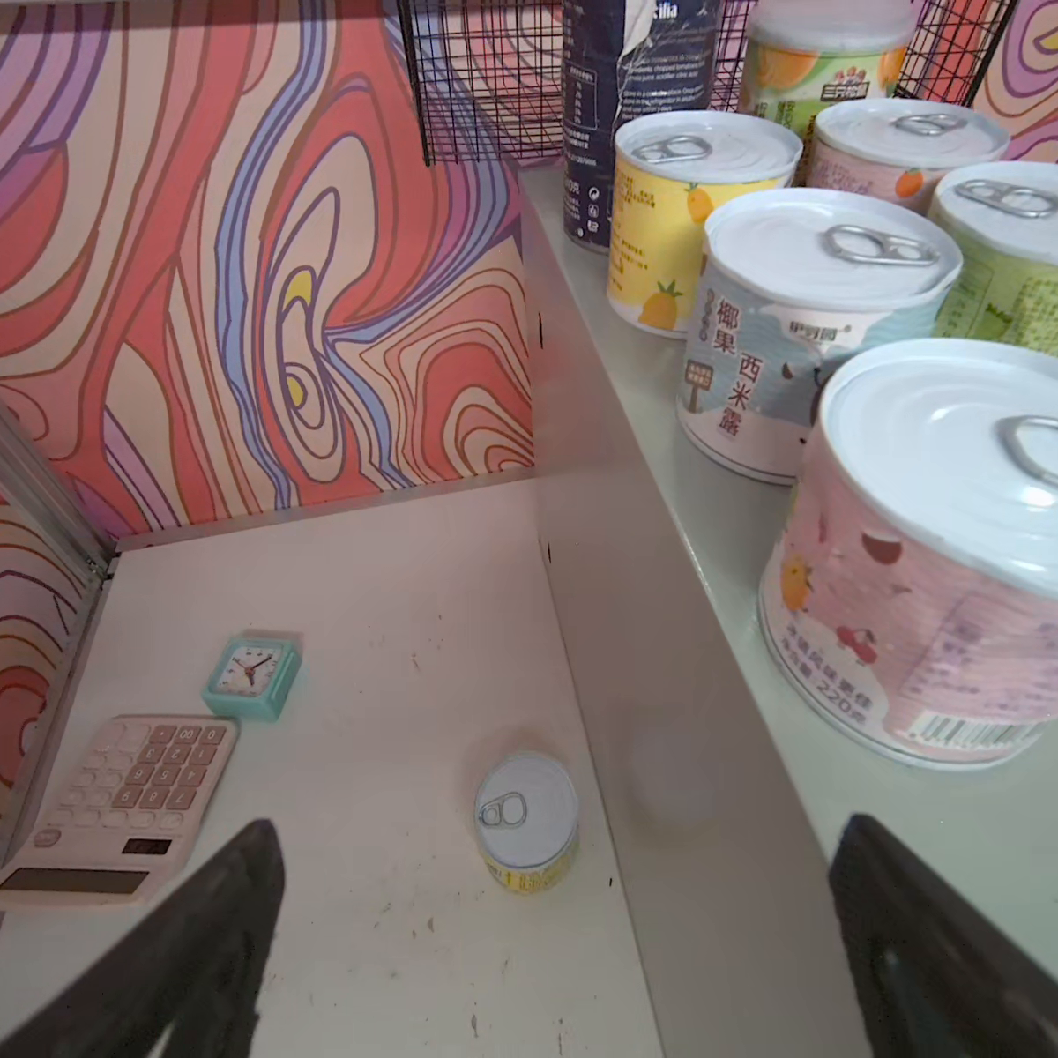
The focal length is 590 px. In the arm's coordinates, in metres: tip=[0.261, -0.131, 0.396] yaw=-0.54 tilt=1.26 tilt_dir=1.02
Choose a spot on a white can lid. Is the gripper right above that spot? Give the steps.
White can lid: pixel (817, 248)
Where the gripper would land: below the picture
Offset right in the picture ≈ 0.083 m
Offset up in the picture ≈ 0.152 m
Picture right, in the arm's axes = (cos(yaw), sin(yaw)) = (cos(-0.54), sin(-0.54)) = (0.858, -0.514)
Picture up, in the arm's axes = (-sin(yaw), cos(yaw)) = (0.514, 0.858)
Move = offset right × picture right + offset up × picture up = 0.083 × (0.858, -0.514) + 0.152 × (0.514, 0.858) = (0.149, 0.088) m
Target = tip + move = (0.261, -0.131) + (0.149, 0.088) = (0.410, -0.043) m
Distance to move = √(0.149² + 0.088²) = 0.173 m
Lined up (within 0.02 m)? 0.173 ≥ 0.02, so no
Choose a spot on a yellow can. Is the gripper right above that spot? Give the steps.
Yellow can: pixel (694, 160)
Where the gripper would land: below the picture
Offset right in the picture ≈ 0.058 m
Offset up in the picture ≈ 0.228 m
Picture right, in the arm's axes = (cos(yaw), sin(yaw)) = (cos(-0.54), sin(-0.54)) = (0.858, -0.514)
Picture up, in the arm's axes = (-sin(yaw), cos(yaw)) = (0.514, 0.858)
Move = offset right × picture right + offset up × picture up = 0.058 × (0.858, -0.514) + 0.228 × (0.514, 0.858) = (0.167, 0.166) m
Target = tip + move = (0.261, -0.131) + (0.167, 0.166) = (0.428, 0.035) m
Distance to move = √(0.167² + 0.166²) = 0.235 m
Lined up (within 0.02 m)? 0.235 ≥ 0.02, so no
